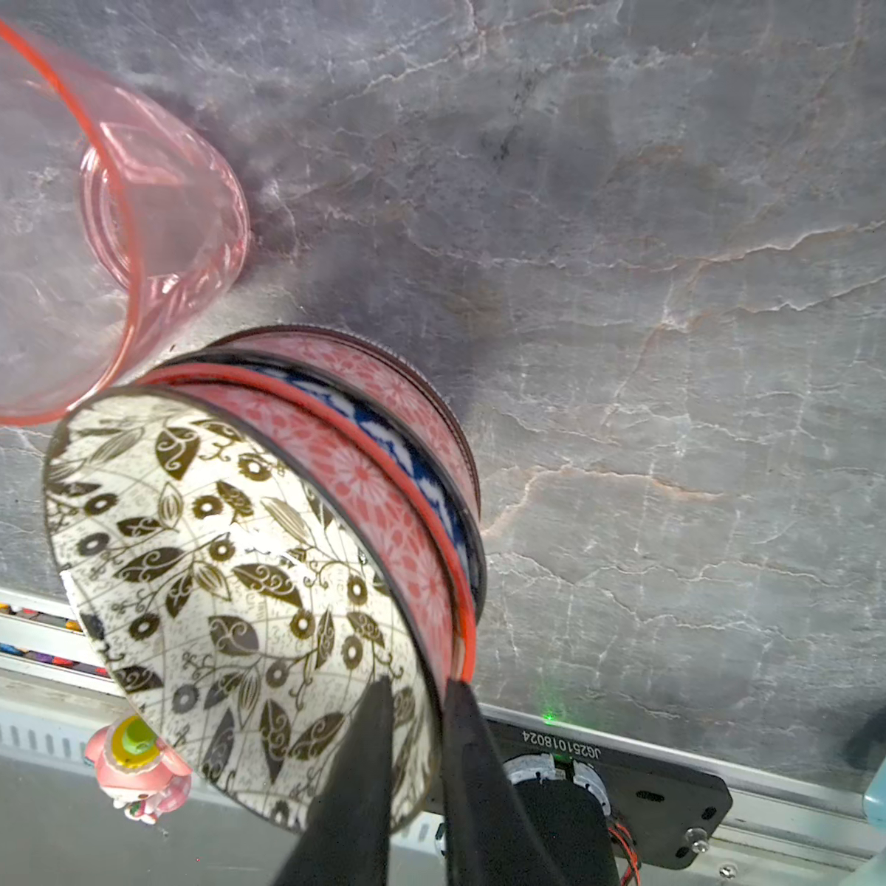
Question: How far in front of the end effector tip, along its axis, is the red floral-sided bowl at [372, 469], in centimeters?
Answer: 2.6 cm in the pointing direction.

